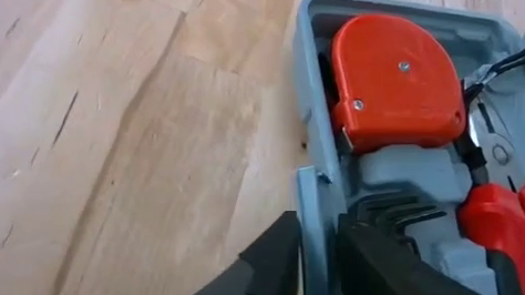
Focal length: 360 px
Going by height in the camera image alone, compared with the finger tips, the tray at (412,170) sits higher.
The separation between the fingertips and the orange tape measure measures 0.069 m.
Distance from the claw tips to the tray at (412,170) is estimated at 0.049 m.
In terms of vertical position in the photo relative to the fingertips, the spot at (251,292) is further down.
